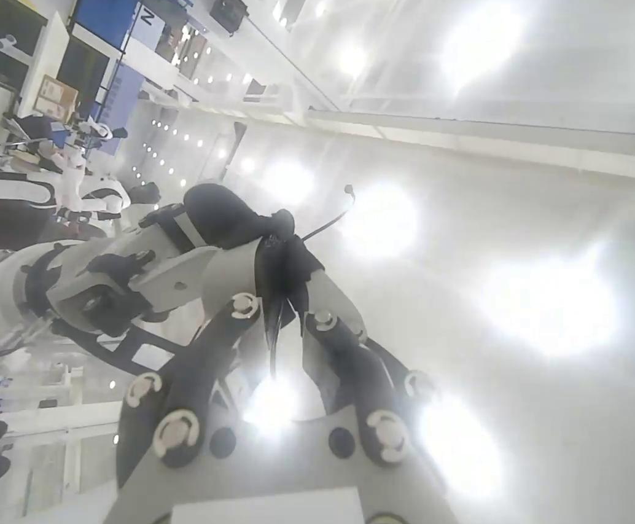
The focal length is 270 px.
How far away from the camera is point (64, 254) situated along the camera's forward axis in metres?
0.164

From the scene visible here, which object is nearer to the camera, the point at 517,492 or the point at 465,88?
the point at 517,492

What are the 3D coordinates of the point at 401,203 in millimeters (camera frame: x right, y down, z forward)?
(1172, -861, 4055)

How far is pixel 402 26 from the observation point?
417.0cm

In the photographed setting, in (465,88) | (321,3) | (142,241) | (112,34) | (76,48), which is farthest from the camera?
(321,3)

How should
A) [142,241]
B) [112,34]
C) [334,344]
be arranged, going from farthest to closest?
[112,34] → [142,241] → [334,344]

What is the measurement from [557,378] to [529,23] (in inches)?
147.36

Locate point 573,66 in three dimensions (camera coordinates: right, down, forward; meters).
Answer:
(2.519, -1.965, 2.913)

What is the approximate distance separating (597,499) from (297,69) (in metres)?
6.718

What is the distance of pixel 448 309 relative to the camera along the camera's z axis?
353.3 cm

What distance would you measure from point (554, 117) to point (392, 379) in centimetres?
406.8

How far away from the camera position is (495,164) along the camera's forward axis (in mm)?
3386

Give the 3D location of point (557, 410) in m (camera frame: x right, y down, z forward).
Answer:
(2.183, 1.346, 2.875)

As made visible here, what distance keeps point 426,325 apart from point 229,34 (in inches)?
224.38

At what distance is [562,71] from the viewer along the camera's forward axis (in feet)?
9.746

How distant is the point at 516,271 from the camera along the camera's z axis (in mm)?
3170

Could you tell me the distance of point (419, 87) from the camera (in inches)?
155.97

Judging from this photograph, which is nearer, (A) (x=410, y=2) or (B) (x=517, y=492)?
(B) (x=517, y=492)

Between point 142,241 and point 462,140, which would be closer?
point 142,241

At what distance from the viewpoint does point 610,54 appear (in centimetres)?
275.1

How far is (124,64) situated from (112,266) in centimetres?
657.2

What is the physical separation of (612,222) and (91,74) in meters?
5.041

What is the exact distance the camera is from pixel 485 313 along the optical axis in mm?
3299
